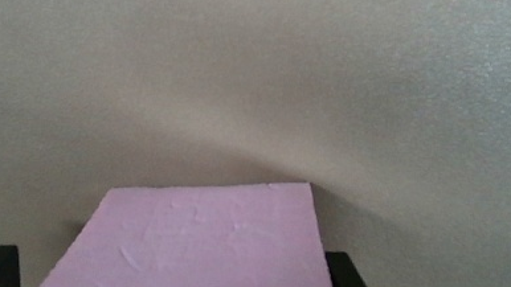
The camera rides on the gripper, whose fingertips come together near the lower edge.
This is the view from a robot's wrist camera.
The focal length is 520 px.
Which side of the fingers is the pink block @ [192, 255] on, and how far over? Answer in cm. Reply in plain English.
About 0.8 cm to the right, I think.
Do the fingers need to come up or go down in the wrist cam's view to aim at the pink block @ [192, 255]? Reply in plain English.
Head up to aim at the pink block @ [192, 255].
